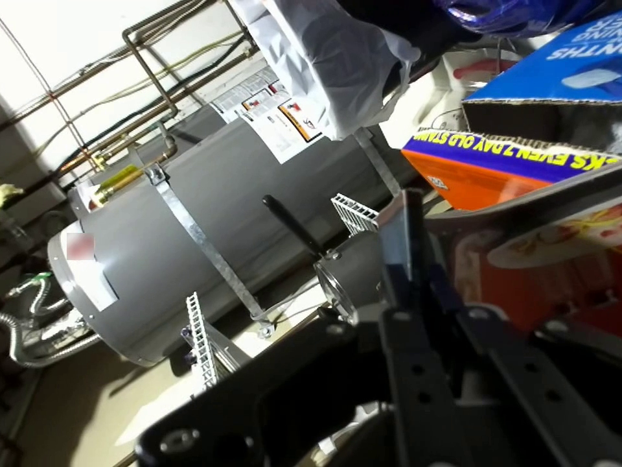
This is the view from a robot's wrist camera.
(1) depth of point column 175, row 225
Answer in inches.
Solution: roughly 50.9 in
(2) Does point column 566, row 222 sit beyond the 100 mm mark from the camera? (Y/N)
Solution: Y
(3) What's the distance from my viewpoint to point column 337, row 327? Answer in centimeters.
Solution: roughly 12.0 cm
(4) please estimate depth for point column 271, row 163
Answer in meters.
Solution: roughly 1.339 m
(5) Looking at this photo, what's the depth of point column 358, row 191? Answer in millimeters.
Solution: roughly 1416 mm
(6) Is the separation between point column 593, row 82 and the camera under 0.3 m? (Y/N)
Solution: N
